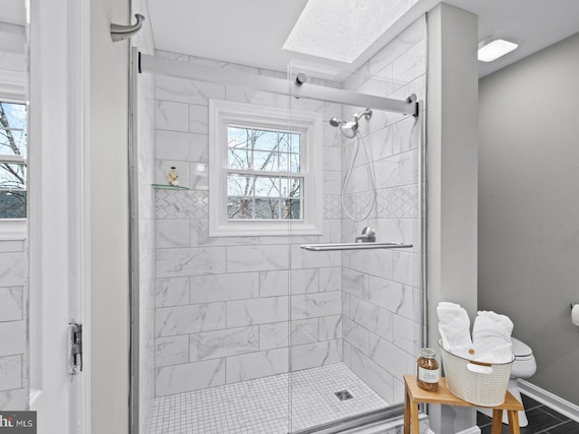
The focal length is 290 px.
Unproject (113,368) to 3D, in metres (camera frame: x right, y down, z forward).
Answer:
(-0.64, 0.55, 1.04)

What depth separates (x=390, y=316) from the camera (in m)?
1.75

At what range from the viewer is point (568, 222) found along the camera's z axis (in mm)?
1966

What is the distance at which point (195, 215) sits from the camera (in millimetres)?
2216

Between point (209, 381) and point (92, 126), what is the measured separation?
2.08 meters

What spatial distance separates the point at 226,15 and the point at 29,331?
78.3 inches

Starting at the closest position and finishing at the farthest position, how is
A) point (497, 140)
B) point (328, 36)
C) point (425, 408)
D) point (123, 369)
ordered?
point (123, 369) < point (425, 408) < point (328, 36) < point (497, 140)

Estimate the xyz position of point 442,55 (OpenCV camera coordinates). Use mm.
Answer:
(901, -952, 1674)

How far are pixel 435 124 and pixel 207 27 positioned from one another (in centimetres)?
163

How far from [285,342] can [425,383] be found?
1195 mm

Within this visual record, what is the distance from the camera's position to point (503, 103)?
93.8 inches

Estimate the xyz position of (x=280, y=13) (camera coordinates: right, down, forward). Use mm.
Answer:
(-55, -1279, 1797)

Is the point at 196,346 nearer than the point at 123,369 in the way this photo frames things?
No

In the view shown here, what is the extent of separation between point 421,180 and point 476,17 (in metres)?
1.06

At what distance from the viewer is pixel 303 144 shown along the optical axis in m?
1.64

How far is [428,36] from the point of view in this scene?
1751mm

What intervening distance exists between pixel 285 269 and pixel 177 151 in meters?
1.27

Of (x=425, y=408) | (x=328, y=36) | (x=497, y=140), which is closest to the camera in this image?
(x=425, y=408)

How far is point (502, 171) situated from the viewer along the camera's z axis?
2384 mm

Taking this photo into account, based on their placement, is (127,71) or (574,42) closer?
(127,71)

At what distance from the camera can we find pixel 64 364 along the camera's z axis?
670 millimetres

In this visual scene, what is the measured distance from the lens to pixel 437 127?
5.59 feet

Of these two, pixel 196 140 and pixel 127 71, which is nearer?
pixel 127 71
